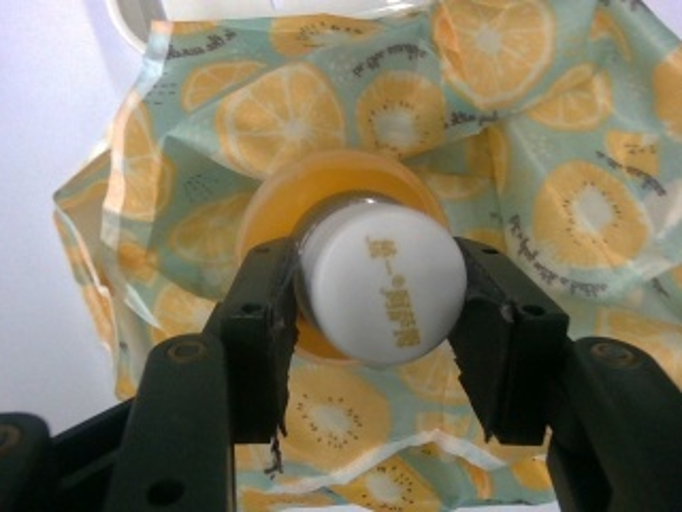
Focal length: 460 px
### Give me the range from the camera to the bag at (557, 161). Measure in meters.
It's roughly 0.204 meters from the lens.

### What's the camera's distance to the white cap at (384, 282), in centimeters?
I'd estimate 8.4 centimeters.

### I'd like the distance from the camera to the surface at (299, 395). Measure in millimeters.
Approximately 187 millimeters.

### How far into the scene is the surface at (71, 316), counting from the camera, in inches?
The surface at (71, 316) sits about 9.1 inches away.

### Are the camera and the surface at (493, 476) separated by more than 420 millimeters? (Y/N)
N

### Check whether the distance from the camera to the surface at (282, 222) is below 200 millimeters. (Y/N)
Y

